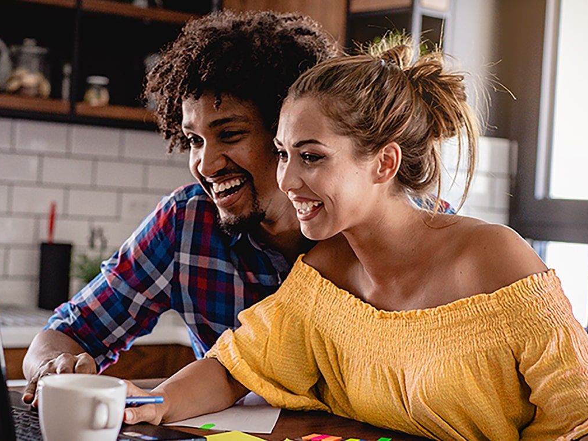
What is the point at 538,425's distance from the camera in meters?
1.17

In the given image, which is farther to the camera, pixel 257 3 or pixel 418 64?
pixel 257 3

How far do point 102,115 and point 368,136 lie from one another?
183cm

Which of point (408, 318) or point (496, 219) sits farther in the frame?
point (496, 219)

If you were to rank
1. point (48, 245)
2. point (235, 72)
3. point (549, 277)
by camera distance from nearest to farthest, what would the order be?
point (549, 277) < point (235, 72) < point (48, 245)

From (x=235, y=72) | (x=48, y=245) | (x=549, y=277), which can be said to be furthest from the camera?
(x=48, y=245)

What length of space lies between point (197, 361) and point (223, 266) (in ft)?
1.22

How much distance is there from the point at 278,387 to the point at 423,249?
311 millimetres

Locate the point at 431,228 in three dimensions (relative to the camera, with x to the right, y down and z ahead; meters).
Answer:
(0.21, 0.01, 1.34)

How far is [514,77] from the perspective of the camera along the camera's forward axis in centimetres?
320

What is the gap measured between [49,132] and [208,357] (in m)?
1.94

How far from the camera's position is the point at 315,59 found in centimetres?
168

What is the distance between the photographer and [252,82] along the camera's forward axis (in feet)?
5.13

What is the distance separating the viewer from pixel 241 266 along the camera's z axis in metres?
1.73

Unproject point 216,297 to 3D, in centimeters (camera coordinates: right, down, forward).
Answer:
(-16, 16, 175)

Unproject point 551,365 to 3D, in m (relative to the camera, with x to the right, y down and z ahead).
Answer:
(0.33, 0.19, 1.13)

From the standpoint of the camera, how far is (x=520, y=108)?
10.4 ft

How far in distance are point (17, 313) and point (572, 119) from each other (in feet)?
6.50

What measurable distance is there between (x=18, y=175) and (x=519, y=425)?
230 centimetres

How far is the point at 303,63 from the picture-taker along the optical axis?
1643 millimetres

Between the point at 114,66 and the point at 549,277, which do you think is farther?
the point at 114,66

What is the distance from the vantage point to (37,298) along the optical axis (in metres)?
3.08

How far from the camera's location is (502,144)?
3179 mm
